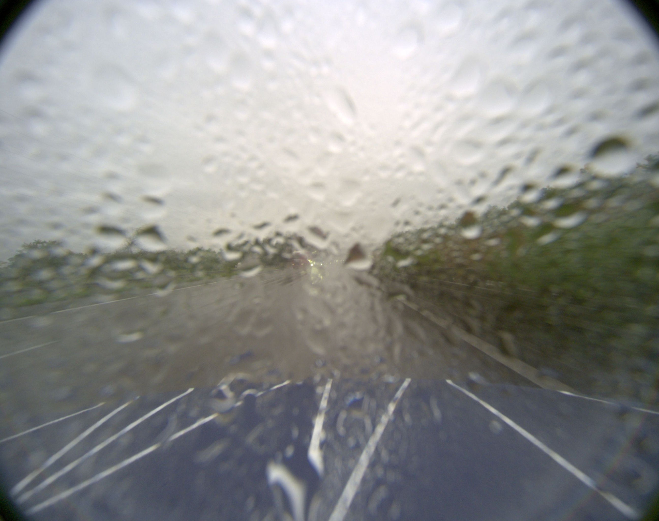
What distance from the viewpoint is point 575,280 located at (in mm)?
3110

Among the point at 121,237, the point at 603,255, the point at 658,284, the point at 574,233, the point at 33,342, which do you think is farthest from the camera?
the point at 121,237

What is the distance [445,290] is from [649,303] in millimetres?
4534

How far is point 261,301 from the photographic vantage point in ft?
31.9

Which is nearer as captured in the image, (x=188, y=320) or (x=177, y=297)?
(x=188, y=320)

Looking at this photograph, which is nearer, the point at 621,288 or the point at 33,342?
the point at 621,288

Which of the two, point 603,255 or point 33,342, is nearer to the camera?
point 603,255

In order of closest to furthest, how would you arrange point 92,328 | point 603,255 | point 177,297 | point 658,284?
1. point 658,284
2. point 603,255
3. point 92,328
4. point 177,297

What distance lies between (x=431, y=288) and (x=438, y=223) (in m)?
73.1

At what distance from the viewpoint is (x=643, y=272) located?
2574 mm

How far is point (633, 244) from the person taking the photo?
2919 millimetres

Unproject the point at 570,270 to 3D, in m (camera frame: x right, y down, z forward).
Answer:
(3.32, 0.10, 3.20)

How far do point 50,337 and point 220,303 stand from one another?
453cm

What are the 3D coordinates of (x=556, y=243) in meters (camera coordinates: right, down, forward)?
(3.45, -0.31, 3.54)

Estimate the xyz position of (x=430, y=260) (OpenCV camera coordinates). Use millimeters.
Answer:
(3885, -95, 9008)

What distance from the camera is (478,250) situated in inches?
266

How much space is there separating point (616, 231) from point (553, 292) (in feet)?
4.00

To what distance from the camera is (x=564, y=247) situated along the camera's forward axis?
352 cm

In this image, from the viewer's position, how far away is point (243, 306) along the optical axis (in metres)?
8.58

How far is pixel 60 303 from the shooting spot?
11.4 metres

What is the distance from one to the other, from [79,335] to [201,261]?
176ft

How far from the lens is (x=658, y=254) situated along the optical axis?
262cm

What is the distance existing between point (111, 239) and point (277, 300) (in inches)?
1515
